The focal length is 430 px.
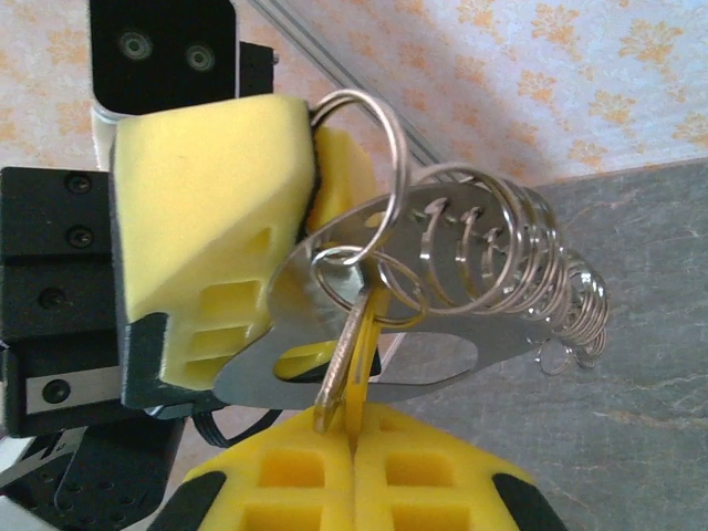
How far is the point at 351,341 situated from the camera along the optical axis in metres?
0.077

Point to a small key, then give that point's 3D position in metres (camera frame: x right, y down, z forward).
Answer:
[342, 360], at (-0.003, 0.017, 0.077)

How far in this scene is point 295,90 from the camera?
2.388 feet

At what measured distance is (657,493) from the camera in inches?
13.20

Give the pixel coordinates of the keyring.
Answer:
(382,133)

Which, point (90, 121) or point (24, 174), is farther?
point (90, 121)

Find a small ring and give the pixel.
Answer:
(371, 282)

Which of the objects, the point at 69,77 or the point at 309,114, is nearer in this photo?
the point at 309,114

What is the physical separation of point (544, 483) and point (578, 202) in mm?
375

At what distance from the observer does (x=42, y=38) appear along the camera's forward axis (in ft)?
1.915

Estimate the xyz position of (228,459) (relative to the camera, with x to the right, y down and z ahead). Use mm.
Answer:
(-20, 31, 67)

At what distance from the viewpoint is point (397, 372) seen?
0.686 metres

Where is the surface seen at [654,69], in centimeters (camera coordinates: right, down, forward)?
(30.5, -19.9, 44.2)

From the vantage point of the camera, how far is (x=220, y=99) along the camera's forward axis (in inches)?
5.47

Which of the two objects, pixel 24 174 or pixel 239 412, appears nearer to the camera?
pixel 24 174

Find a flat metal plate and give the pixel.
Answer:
(443, 355)

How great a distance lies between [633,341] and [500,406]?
0.158 m

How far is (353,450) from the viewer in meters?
0.071

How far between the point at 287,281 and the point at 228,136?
2.4 cm

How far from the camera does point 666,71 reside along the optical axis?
436mm

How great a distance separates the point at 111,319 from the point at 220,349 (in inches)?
1.91
